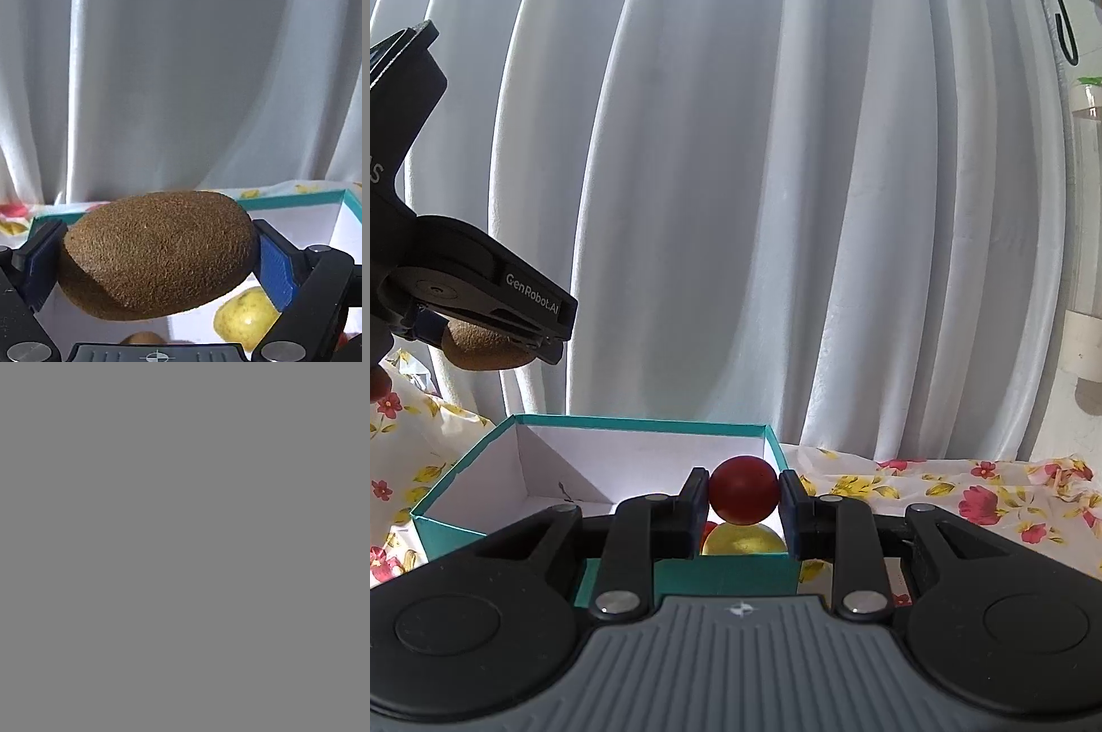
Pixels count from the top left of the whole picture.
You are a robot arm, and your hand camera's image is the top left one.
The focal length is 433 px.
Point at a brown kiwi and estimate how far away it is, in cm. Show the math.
Location: (158, 253)
Opposite edges: (59, 266), (257, 244)
Size in the image = √((257 − 59)² + (266 − 244)²) = 199 px
True size ≈ 6.0 cm
Distance = focal length × true size / size in the image = 433 × 6.0 / 199 = 13.1 cm
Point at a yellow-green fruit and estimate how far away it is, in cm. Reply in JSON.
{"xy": [247, 314], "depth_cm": 31.8}
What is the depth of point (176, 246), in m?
0.120
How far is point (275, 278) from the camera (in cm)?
11.2
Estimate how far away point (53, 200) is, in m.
0.518
